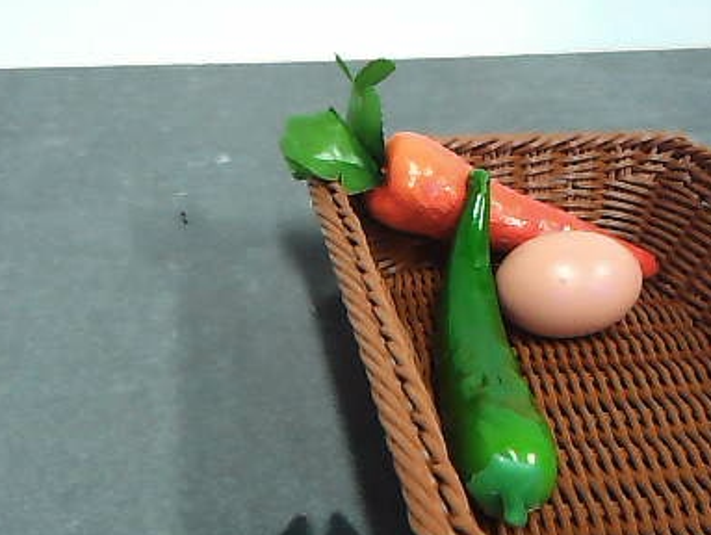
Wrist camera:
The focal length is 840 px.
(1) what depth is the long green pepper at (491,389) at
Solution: 0.283 m
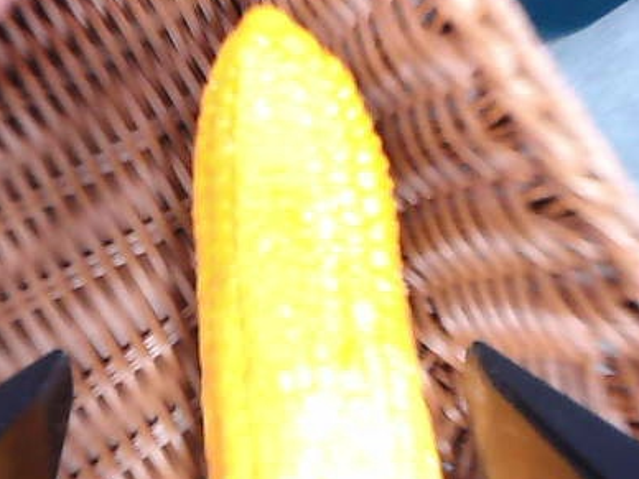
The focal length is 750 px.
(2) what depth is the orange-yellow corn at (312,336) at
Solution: 0.150 m
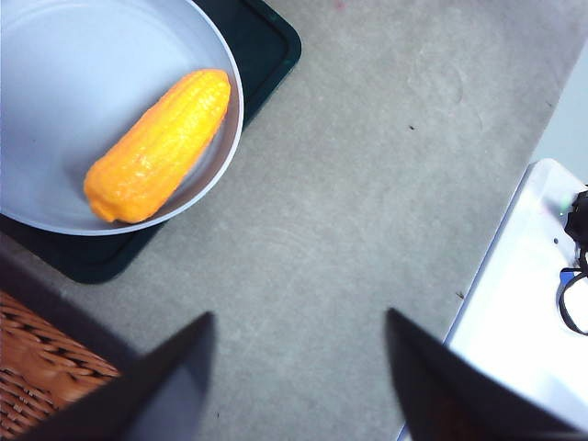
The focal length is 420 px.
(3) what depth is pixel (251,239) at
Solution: 0.328 m
